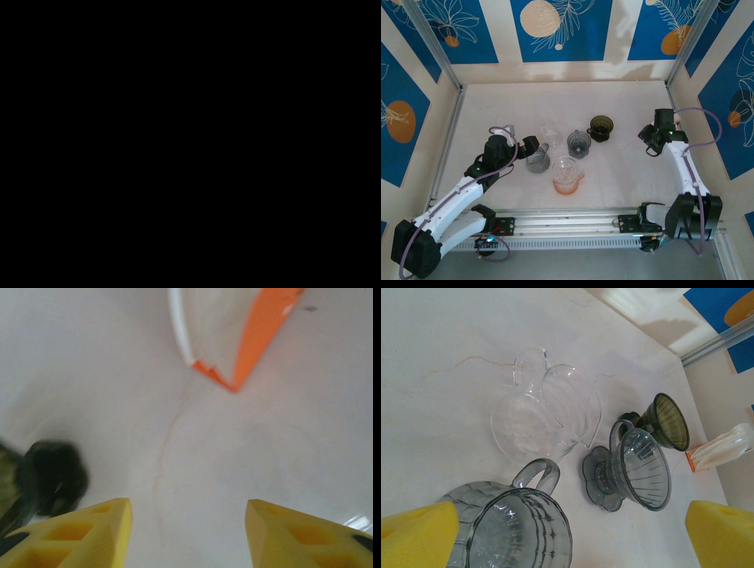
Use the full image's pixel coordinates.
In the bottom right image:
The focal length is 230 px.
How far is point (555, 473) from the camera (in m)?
0.195
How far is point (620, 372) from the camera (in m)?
0.500
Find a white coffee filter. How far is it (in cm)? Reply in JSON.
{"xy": [729, 444], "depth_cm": 52.5}
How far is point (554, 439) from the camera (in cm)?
31.0
